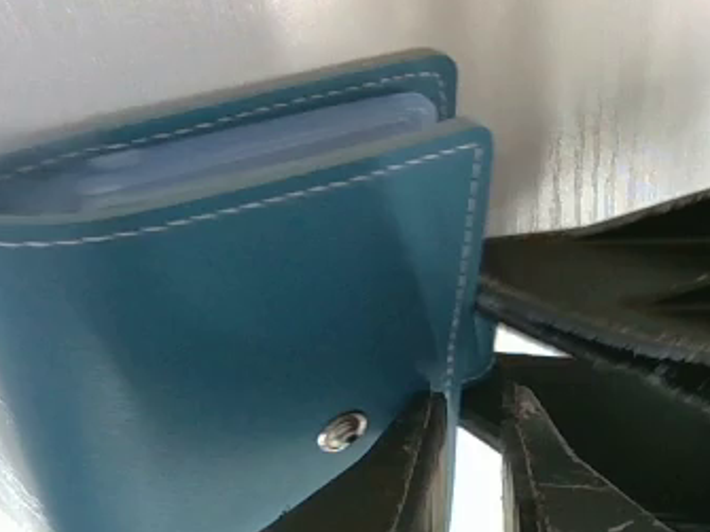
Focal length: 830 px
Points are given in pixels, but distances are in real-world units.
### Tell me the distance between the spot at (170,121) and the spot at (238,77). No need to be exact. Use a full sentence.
The real-world distance between the spot at (170,121) and the spot at (238,77) is approximately 13 mm.

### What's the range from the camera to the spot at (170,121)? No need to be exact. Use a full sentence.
From the viewpoint of this photo, the spot at (170,121) is 118 mm away.

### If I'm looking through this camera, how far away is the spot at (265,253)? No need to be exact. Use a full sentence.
From the viewpoint of this photo, the spot at (265,253) is 115 mm away.

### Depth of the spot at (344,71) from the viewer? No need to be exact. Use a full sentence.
From where the picture was taken, the spot at (344,71) is about 129 mm away.

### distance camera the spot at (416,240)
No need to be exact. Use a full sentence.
The range from the camera to the spot at (416,240) is 124 mm.

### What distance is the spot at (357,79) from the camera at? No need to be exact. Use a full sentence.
The picture puts the spot at (357,79) at a depth of 129 mm.

